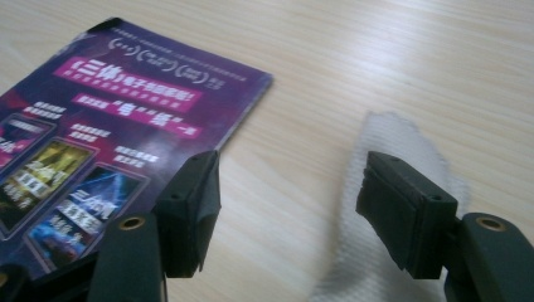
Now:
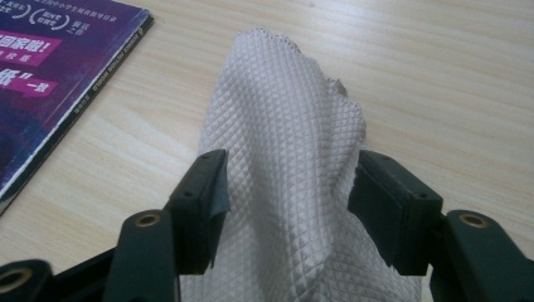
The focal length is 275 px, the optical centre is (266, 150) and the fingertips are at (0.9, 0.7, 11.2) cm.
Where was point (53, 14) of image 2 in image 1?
[194, 70]
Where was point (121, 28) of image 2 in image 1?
[250, 87]
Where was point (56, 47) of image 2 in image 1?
[198, 98]
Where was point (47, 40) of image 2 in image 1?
[191, 92]
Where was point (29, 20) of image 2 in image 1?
[175, 74]
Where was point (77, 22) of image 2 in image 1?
[214, 78]
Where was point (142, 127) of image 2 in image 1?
[271, 174]
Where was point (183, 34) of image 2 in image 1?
[298, 96]
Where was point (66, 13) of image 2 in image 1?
[204, 70]
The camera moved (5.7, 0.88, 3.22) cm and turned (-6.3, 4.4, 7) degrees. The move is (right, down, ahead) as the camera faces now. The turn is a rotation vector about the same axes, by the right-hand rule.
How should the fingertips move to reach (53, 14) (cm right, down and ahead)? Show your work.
In image 1: (194, 70)
Lens distortion: small
Corrected for the turn = (194, 70) rotated by (6.3, -4.4, -7) degrees = (156, 45)
Disparity in x = 156 − 53 = 103 px
Pixels from centre = 156 − 266 = -110 px
Depth = (focal length × move right − pixels from centre × move ahead) / disparity = (275 × 5.7 − (-110) × 3.22) / 103 = (1567.5 − (-354.2)) / 103 = 1921.7 / 103 = 18.7 cm
Right of the camera ≈ -14.7 cm
Down from the camera ≈ -9.3 cm
From the fingertips = (right, down, depth) − fingertips = (-14.7, -9.3, 18.7) − (0.9, 0.7, 11.2) = (-15.6, -10.0, 7.5) cm
If I closed now, would that point be between the fingertips? no
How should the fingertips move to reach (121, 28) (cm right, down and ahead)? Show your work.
In image 1: (250, 87)
Lens distortion: small
Corrected for the turn = (250, 87) rotated by (6.3, -4.4, -7) degrees = (218, 57)
Disparity in x = 218 − 121 = 97 px
Pixels from centre = 218 − 266 = -48 px
Depth = (focal length × move right − pixels from centre × move ahead) / disparity = (275 × 5.7 − (-48) × 3.22) / 97 = (1567.5 − (-154.56)) / 97 = 1722.06 / 97 = 17.8 cm
Right of the camera ≈ -9.6 cm
Down from the camera ≈ -8.0 cm
From the fingertips = (right, down, depth) − fingertips = (-9.6, -8.0, 17.8) − (0.9, 0.7, 11.2) = (-10.5, -8.7, 6.6) cm
If I closed now, would that point be between the fingertips? no
